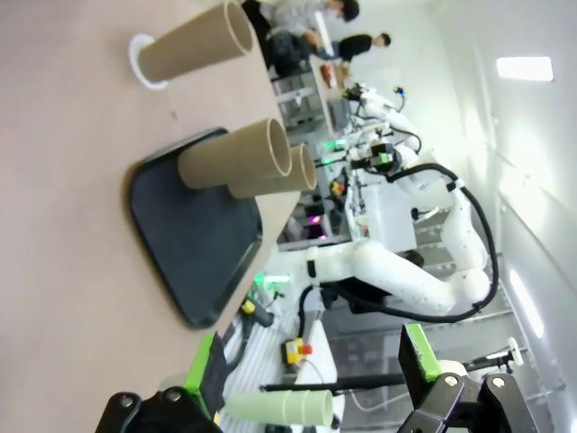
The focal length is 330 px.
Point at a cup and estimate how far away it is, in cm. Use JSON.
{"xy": [253, 153], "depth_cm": 42.9}
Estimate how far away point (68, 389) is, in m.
0.24
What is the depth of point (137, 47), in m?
0.41
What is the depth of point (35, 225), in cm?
24.8
